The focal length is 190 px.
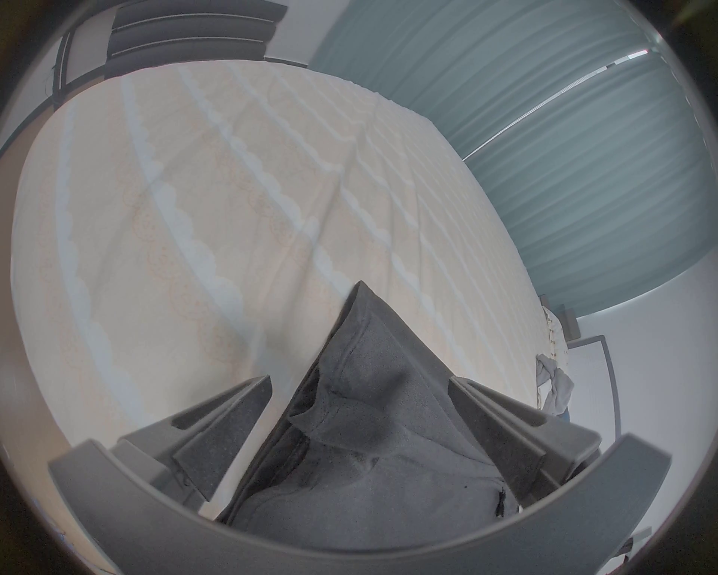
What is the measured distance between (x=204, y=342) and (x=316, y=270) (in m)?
0.09

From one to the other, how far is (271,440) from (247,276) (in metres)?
0.10

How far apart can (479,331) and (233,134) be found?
1.278ft

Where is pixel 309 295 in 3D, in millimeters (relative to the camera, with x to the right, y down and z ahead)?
(-33, 5, 129)

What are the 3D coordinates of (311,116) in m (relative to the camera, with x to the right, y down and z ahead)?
(-0.062, -0.226, 0.200)

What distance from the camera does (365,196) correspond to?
20.1cm

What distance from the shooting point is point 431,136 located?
0.62 metres

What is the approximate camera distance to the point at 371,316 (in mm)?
147

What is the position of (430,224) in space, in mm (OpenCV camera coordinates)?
(110, -97, 275)

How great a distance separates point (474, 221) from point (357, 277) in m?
0.47

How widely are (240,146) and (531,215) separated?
1.65 metres

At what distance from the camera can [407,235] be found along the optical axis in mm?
223

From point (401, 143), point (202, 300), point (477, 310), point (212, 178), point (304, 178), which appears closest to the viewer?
point (202, 300)

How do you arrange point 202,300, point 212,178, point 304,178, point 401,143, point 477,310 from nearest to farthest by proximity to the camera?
point 202,300
point 212,178
point 304,178
point 477,310
point 401,143

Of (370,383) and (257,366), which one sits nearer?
(257,366)

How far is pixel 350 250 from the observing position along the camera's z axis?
164mm

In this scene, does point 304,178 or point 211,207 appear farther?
point 304,178

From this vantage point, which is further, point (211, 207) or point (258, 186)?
point (258, 186)

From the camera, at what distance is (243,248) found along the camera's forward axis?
110mm

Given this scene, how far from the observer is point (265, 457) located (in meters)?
0.08

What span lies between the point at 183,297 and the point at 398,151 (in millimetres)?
391

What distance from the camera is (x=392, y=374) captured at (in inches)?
5.42

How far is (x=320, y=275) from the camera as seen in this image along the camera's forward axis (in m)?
0.14
